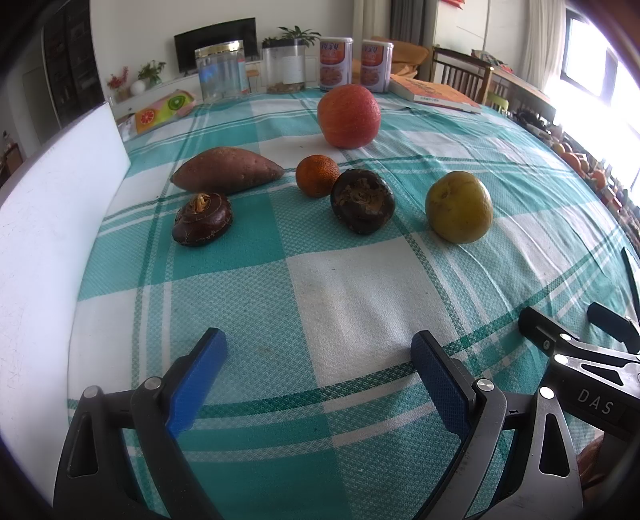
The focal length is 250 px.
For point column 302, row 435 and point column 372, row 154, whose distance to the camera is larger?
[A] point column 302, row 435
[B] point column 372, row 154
[B]
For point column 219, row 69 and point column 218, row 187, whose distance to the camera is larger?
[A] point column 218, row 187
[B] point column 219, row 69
[B]
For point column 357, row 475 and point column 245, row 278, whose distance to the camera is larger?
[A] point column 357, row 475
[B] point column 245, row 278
[B]
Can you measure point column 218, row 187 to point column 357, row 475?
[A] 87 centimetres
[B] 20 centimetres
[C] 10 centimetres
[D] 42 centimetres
[B]
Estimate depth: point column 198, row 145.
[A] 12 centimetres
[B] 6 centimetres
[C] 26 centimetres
[C]
